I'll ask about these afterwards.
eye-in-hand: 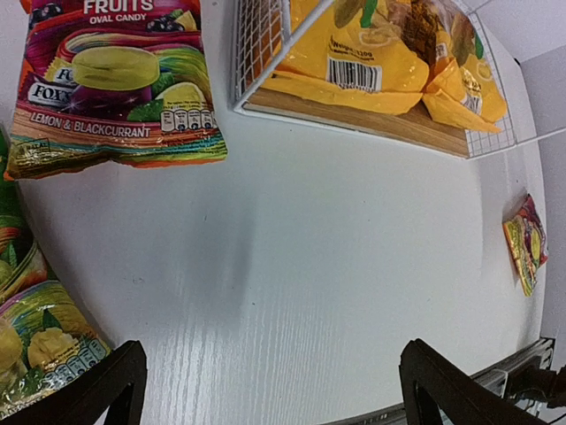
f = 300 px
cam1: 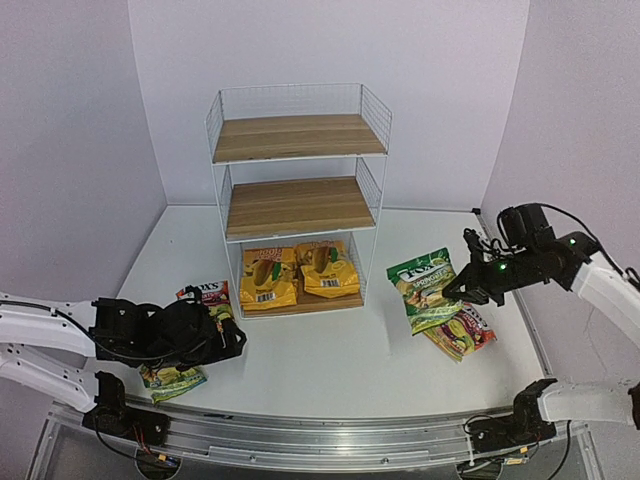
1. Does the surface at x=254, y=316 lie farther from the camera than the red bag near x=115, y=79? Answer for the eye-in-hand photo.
Yes
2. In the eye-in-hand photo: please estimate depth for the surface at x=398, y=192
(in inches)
10.5
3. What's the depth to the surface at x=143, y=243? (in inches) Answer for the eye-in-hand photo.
6.7
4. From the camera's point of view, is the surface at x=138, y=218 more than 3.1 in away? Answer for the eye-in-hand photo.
Yes
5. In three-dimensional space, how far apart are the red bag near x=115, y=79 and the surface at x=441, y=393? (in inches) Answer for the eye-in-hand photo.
7.9
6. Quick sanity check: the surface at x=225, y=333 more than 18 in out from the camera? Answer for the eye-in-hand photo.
No
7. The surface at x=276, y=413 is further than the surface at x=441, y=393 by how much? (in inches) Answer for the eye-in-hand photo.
5.0
